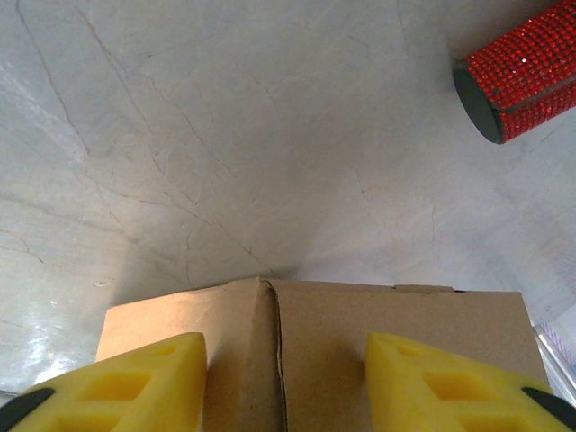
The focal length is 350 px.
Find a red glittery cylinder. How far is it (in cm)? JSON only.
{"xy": [517, 81], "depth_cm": 12.6}
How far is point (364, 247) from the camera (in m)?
0.262
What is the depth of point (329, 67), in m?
0.138
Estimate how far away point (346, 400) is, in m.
0.090
